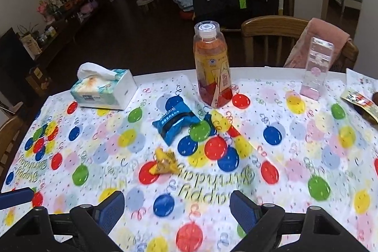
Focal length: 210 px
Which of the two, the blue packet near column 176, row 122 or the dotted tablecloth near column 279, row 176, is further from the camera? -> The blue packet.
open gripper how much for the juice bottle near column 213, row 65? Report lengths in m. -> 0.062m.
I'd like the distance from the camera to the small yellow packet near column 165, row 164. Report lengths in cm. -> 37.2cm.
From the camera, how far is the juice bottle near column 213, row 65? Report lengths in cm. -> 36.2cm.
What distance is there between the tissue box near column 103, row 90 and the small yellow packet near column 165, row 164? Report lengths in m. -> 0.240m.
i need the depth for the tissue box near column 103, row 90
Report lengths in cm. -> 46.5cm.
